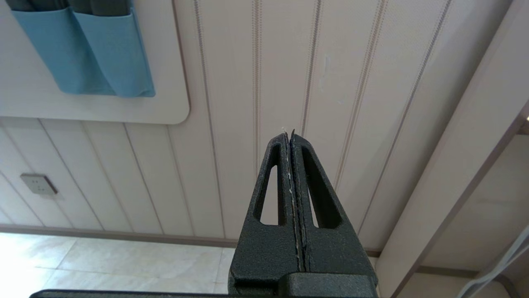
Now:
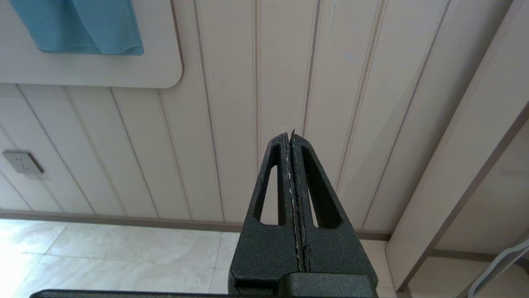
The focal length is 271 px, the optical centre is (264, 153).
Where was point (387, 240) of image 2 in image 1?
[377, 256]
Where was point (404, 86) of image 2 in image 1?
[390, 125]
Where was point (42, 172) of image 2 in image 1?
[56, 193]
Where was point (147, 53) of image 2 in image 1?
[158, 95]
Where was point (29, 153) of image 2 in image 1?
[45, 176]
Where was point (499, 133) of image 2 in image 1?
[468, 176]
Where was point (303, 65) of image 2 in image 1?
[298, 106]
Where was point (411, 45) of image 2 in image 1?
[395, 92]
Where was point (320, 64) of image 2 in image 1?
[314, 105]
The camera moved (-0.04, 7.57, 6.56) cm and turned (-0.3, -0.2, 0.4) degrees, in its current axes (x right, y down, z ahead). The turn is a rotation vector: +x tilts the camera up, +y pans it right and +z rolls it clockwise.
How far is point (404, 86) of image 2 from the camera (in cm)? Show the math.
Same point in image 1: (390, 125)
Lens distortion: small
Corrected for the turn = (390, 125) rotated by (0.3, 0.2, -0.4) degrees = (391, 123)
Shift in y = 123 - 86 = 37 px
Pixels from centre = 123 - 153 = -30 px
Depth = (focal length * move down - pixels from centre * move ahead) / shift = (271 * 7.57 - (-30) * 6.56) / 37 = (2051.47 - (-196.8)) / 37 = 2248.27 / 37 = 60.8 cm
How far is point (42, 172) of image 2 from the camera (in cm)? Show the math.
Same point in image 1: (56, 193)
Lens distortion: small
Corrected for the turn = (56, 193) rotated by (0.3, 0.2, -0.4) degrees = (58, 193)
Shift in y = 193 - 172 = 21 px
Pixels from centre = 193 - 153 = 40 px
Depth = (focal length * move down - pixels from centre * move ahead) / shift = (271 * 7.57 - 40 * 6.56) / 21 = (2051.47 - 262.4) / 21 = 1789.07 / 21 = 85.2 cm
